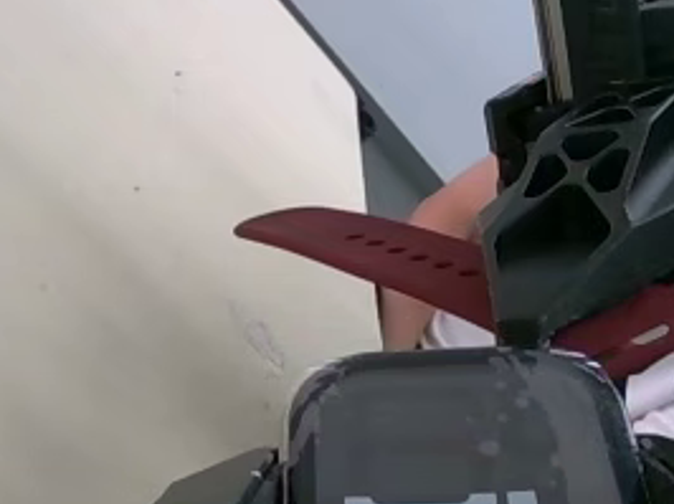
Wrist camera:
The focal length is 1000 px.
**Question:** Tell me how far into the scene pixel column 155, row 198 sits, measured from the camera.
**Answer:** Roughly 11.3 inches.

**Question:** Pixel column 508, row 254 is how far from pixel column 21, row 452?
**Answer:** Roughly 4.1 inches.

**Question:** Depth-wise, pixel column 596, row 419 or pixel column 21, row 452: which comes first?
**Answer:** Pixel column 596, row 419.

**Question:** Please report the distance between the lens and pixel column 3, row 135.
**Answer:** Roughly 9.7 inches.

**Question:** Where along the depth axis is pixel column 143, row 188, counting from the camera?
**Answer:** Roughly 11.2 inches.

**Question:** Check whether pixel column 178, row 307 lies at a greater depth than pixel column 508, row 254.
**Answer:** Yes.

**Question:** How far is pixel column 3, row 135 away from pixel column 143, row 188?
**Answer:** Roughly 1.9 inches.

